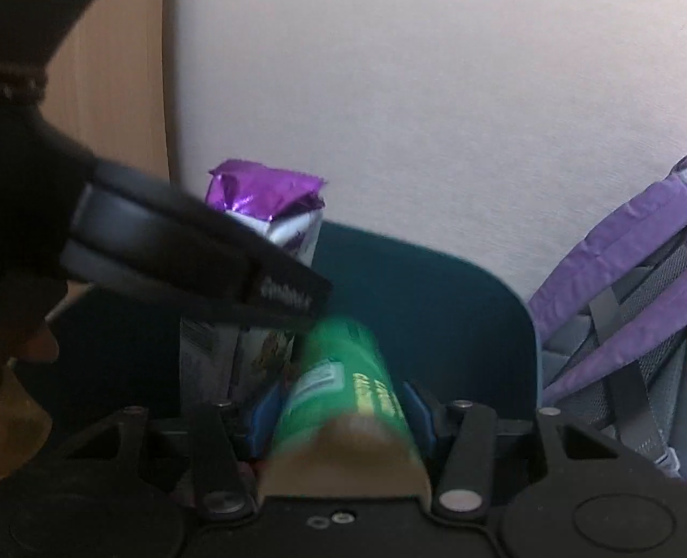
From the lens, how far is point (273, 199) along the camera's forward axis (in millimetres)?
156

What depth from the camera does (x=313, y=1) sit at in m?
0.414

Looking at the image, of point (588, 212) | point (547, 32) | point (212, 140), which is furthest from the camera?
point (212, 140)

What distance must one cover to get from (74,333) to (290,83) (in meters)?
0.434

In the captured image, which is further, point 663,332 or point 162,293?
point 663,332

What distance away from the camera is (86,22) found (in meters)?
0.404

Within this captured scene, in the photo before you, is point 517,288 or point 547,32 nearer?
point 547,32

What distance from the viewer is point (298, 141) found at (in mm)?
531

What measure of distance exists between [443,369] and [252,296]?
0.672ft

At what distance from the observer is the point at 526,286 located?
500mm

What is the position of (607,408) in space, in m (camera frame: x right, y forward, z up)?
(0.221, 0.269, -0.107)

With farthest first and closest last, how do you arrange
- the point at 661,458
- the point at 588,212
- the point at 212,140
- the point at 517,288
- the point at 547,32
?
1. the point at 212,140
2. the point at 517,288
3. the point at 588,212
4. the point at 547,32
5. the point at 661,458

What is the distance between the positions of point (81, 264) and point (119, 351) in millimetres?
168

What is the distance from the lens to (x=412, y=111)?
0.450 meters

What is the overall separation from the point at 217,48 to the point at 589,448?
613 mm

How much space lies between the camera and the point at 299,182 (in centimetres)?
16.4

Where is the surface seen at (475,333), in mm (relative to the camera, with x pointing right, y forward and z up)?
(83, 241, -34)

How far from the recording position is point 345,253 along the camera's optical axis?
0.880 feet

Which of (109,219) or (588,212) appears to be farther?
(588,212)

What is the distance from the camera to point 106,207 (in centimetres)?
6.7

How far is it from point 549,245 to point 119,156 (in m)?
0.629

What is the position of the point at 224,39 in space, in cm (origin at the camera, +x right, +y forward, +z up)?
(-17.1, 48.0, 34.4)

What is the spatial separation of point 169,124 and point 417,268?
0.548 meters
